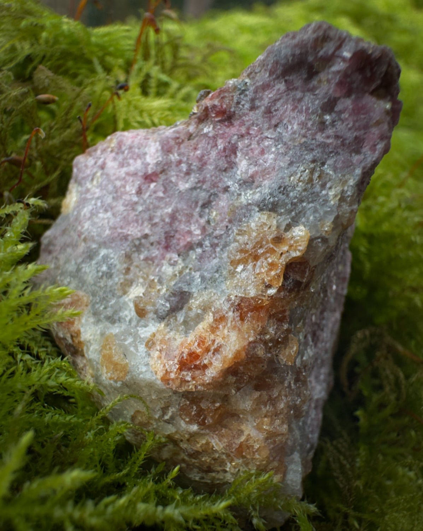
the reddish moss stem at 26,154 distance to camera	7.9 centimetres.
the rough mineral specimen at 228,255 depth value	6.6 centimetres.
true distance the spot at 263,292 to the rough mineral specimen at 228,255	0.7 centimetres.
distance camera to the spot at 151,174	7.3 centimetres.
